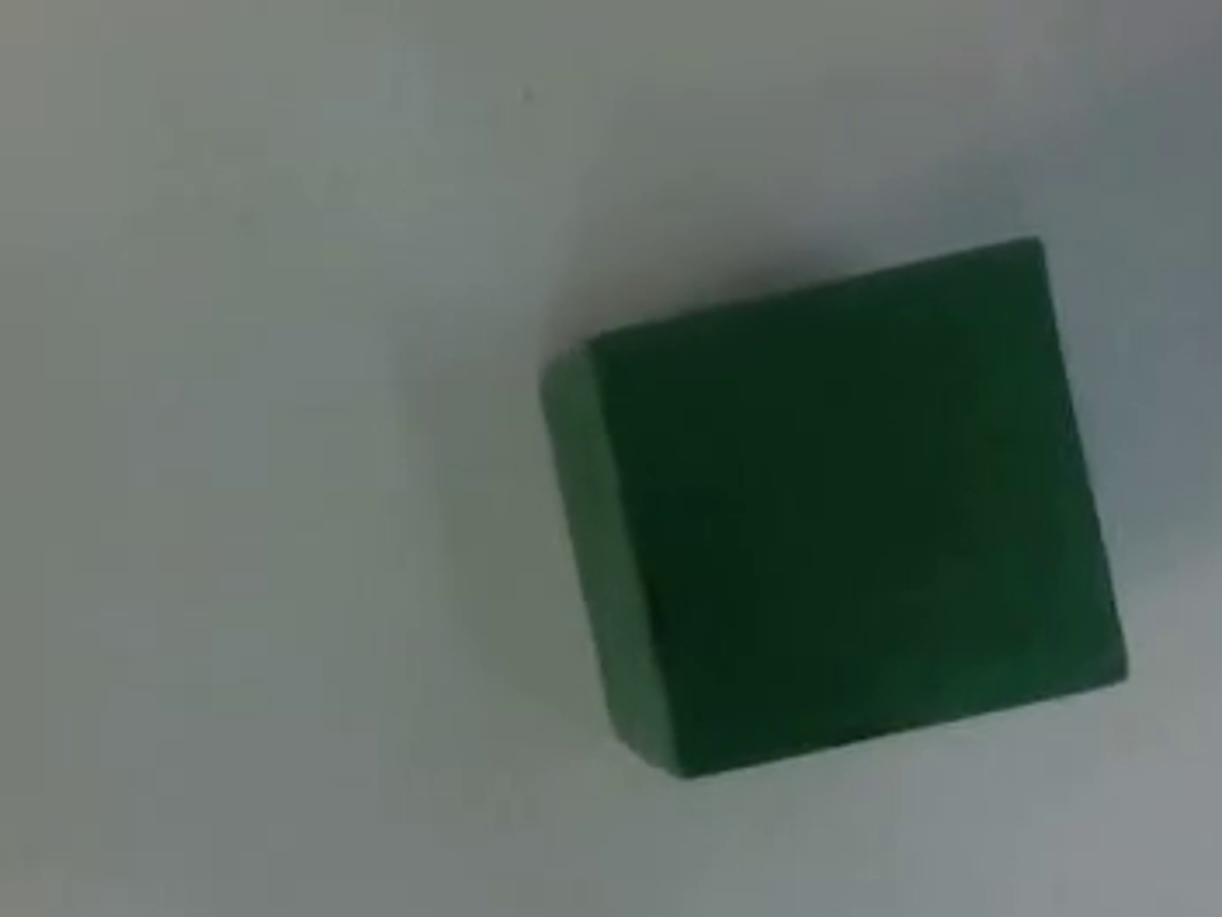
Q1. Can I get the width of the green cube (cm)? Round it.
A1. 6

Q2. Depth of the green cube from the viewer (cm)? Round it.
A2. 23

